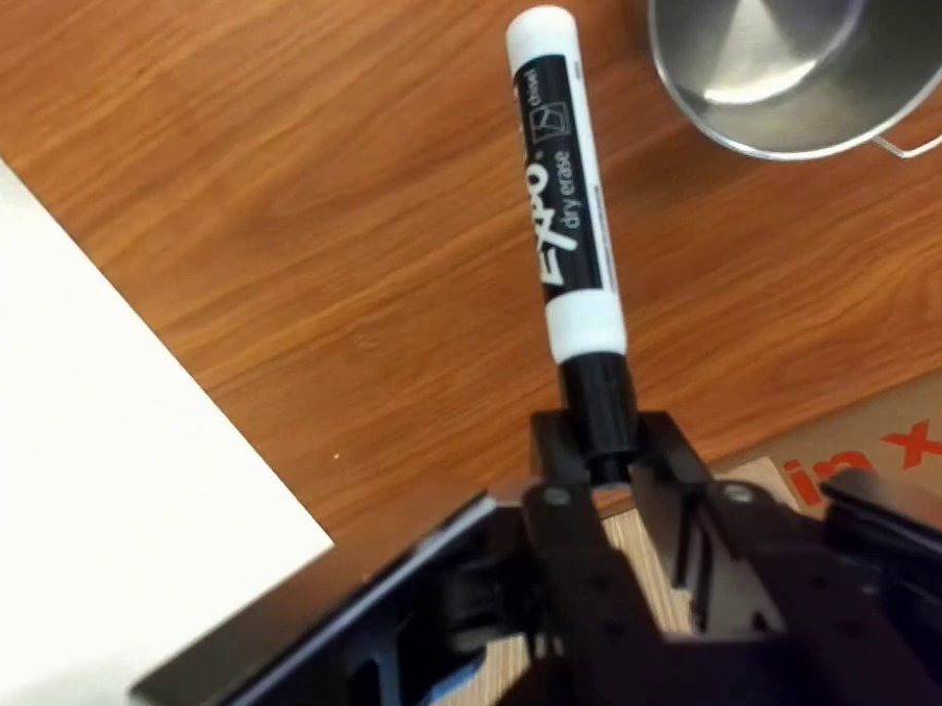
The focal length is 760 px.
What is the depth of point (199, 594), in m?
1.38
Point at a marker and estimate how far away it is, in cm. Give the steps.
Location: (574, 253)
Opposite edges: (536, 250), (609, 239)
Apparent span = sqrt((609 - 536)**2 + (250 - 239)**2) = 74 px
True span ~ 1.6 cm
Depth = focal length * true span / apparent span = 760 * 1.6 / 74 = 16.4 cm
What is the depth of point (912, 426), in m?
0.35
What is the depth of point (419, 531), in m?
0.12
